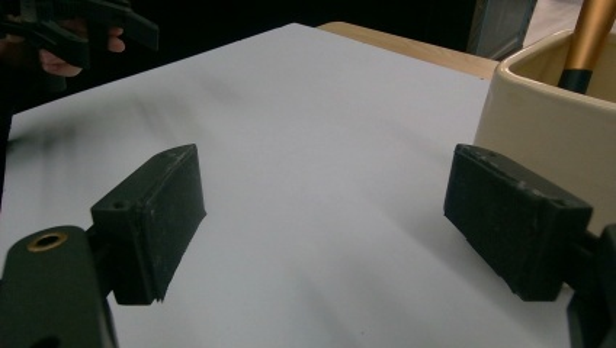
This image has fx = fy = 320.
which one is more distant pixel 590,147 or pixel 124,16

Pixel 124,16.

which one is more distant pixel 520,118 or pixel 175,167

Pixel 520,118.

which one is more distant pixel 362,238 or pixel 475,34

Pixel 475,34.

is pixel 269,257 further away than 110 mm from cam
True or false?

True.

Not the pixel distance, the real one: how far is pixel 475,34 from pixel 362,238?

1552 mm.

